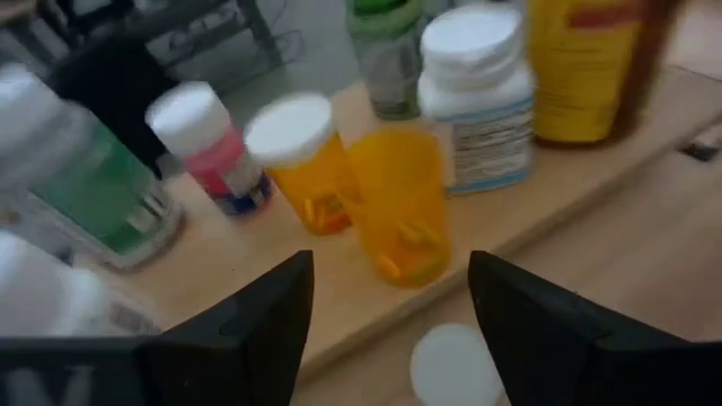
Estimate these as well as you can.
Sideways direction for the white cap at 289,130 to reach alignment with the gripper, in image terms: right.
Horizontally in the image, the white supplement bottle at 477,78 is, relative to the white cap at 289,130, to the right.
